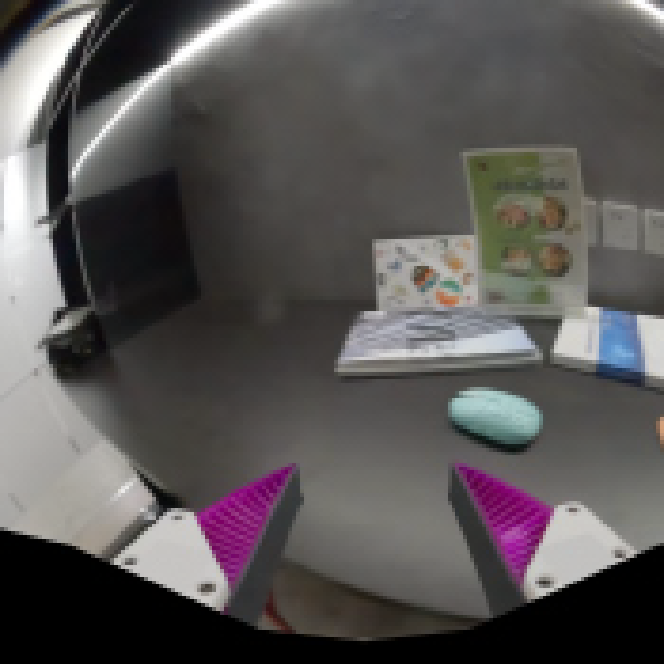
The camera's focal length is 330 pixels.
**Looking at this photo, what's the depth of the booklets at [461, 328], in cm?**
54.2 centimetres.

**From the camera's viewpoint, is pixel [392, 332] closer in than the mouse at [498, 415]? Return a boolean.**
False

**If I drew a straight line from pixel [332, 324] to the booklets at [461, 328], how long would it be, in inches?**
10.4 inches.

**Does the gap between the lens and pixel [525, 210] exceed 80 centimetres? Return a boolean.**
False

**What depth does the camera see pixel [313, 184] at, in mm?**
735 millimetres.

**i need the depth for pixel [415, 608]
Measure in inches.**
6.7 inches.

